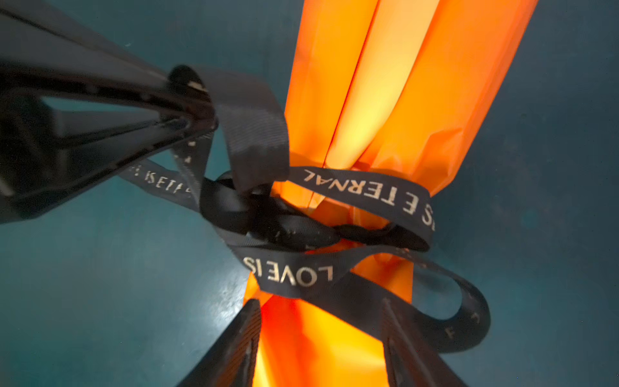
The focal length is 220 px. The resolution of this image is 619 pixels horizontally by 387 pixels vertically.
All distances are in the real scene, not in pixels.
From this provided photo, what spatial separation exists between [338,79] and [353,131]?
0.033m

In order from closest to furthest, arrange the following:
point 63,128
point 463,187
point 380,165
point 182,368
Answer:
point 63,128, point 380,165, point 463,187, point 182,368

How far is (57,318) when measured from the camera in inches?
8.26

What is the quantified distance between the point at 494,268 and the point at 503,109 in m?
0.113

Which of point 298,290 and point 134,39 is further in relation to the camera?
point 134,39

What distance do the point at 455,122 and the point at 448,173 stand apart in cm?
2.9

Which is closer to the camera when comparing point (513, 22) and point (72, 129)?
point (72, 129)

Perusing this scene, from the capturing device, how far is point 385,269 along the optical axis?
0.464 feet

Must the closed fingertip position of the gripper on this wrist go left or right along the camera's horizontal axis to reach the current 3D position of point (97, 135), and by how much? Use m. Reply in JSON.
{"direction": "left", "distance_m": 0.085}

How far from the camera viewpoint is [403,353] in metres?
0.070

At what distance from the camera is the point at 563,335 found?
15.0cm

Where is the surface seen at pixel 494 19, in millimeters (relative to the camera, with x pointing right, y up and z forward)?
(94, 83, 113)

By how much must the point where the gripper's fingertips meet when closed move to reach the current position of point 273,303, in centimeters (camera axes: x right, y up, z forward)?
(-2.4, -1.7, 4.2)

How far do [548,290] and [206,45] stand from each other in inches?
13.25

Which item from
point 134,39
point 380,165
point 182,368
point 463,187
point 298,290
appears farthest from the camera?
point 134,39

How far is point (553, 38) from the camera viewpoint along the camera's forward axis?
163 mm

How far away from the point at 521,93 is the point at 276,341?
0.784 ft

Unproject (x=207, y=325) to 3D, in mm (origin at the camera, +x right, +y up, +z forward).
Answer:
(-92, -111, 187)

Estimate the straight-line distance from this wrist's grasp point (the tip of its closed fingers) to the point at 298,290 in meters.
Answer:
0.019

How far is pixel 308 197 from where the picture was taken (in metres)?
0.139

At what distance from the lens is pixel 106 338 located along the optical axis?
0.201 metres

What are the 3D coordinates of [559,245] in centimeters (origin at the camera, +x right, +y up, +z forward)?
(17.5, -3.8, 15.4)

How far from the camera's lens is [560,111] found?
160 mm

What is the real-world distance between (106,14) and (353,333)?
14.20 inches

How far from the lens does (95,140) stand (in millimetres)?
86

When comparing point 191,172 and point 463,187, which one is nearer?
point 191,172

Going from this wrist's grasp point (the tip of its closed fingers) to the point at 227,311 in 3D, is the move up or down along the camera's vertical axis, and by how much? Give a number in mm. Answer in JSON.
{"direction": "down", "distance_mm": 48}
